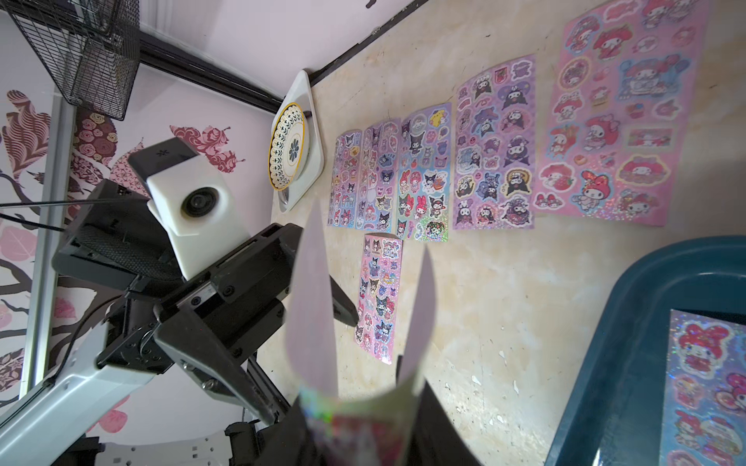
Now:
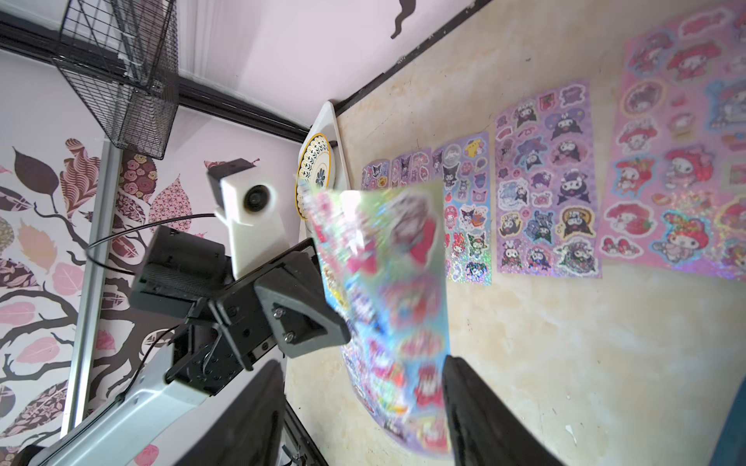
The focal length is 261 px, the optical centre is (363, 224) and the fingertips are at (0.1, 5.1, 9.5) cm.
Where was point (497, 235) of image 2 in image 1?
[454, 197]
